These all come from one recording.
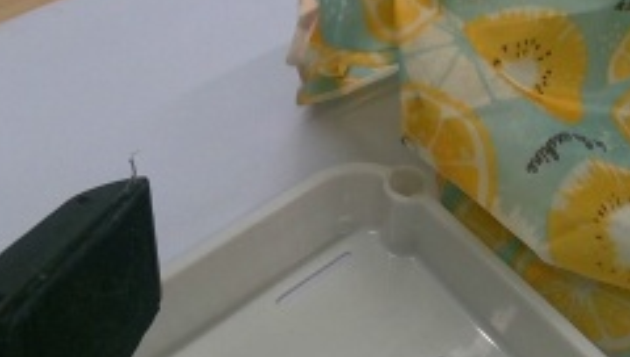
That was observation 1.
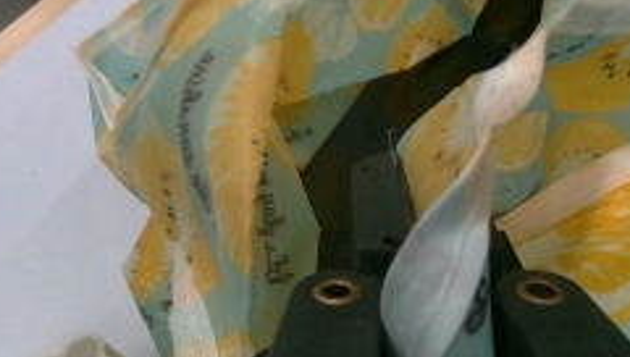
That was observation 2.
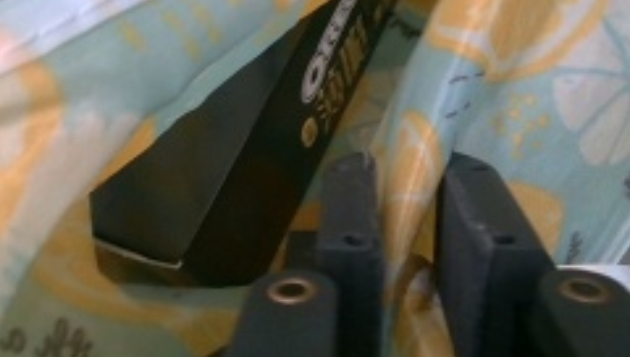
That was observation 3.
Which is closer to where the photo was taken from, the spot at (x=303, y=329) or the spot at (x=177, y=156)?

the spot at (x=303, y=329)

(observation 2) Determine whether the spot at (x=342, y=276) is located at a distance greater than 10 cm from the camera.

no

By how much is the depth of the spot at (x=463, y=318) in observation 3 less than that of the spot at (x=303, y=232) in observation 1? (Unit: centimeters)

14.2 cm

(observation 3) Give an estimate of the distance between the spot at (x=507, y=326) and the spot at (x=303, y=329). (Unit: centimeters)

2.8 cm

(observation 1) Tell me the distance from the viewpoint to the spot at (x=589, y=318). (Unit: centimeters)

18.3 cm

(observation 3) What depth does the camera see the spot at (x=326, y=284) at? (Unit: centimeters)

7.0 cm

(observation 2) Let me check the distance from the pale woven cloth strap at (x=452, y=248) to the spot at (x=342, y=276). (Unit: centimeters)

1.6 cm

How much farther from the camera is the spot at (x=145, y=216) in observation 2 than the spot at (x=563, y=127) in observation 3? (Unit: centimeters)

17.7 cm

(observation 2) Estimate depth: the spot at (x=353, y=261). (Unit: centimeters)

8.8 cm

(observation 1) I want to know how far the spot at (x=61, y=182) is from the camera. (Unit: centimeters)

26.9 cm

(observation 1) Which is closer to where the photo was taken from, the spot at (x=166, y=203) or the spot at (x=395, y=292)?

the spot at (x=395, y=292)

